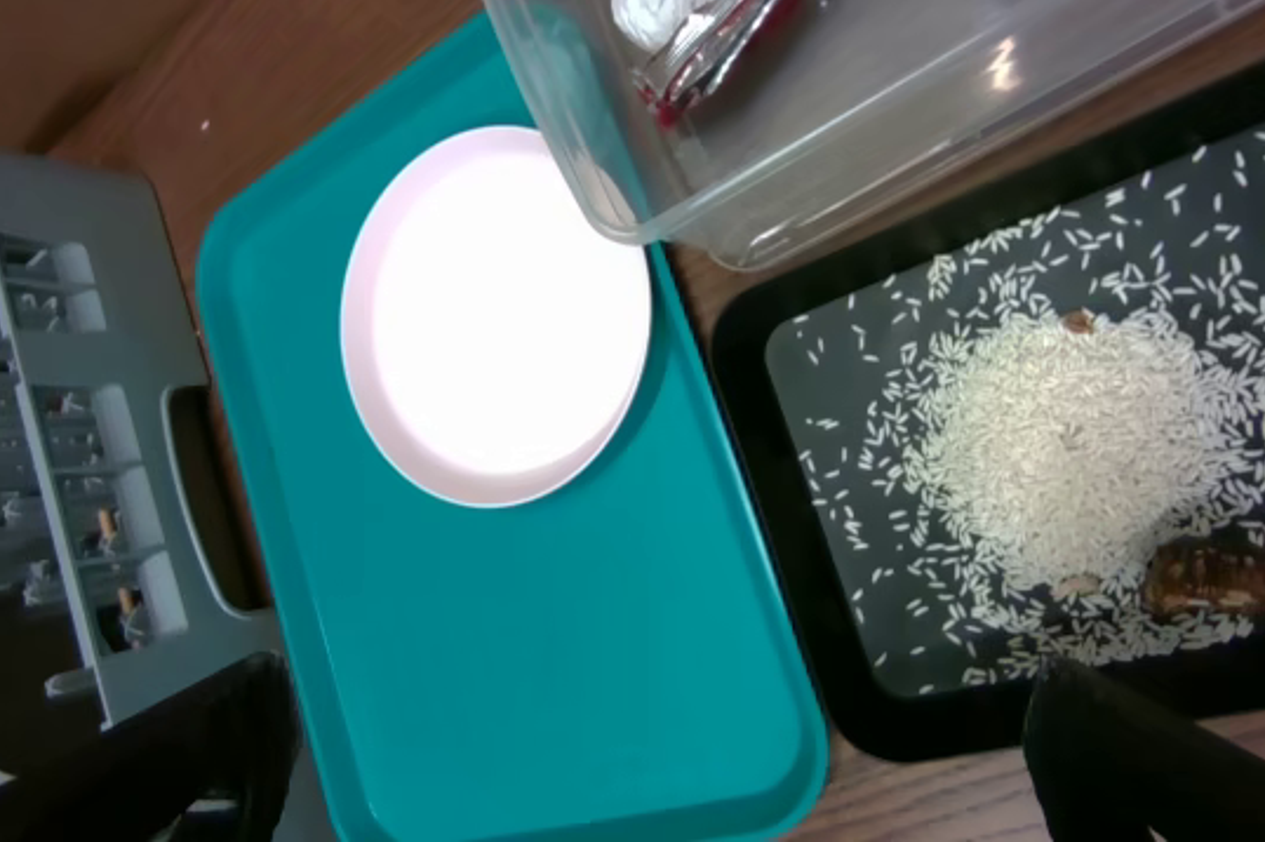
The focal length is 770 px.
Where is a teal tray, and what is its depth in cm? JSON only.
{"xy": [549, 662], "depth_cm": 38.6}
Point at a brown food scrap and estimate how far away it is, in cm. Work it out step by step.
Location: (1207, 575)
Edge pixels: (1222, 543), (1224, 609)
Size in pixels = sqrt((1224 - 1222)^2 + (609 - 543)^2) = 66 px
Actual size ≈ 2.2 cm
Distance = focal length * actual size / size in pixels = 770 * 2.2 / 66 = 25.7 cm
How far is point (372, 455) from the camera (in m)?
0.44
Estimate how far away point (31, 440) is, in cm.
40.6
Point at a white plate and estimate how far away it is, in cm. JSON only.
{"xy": [494, 299], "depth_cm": 39.3}
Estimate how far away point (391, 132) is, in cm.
42.8
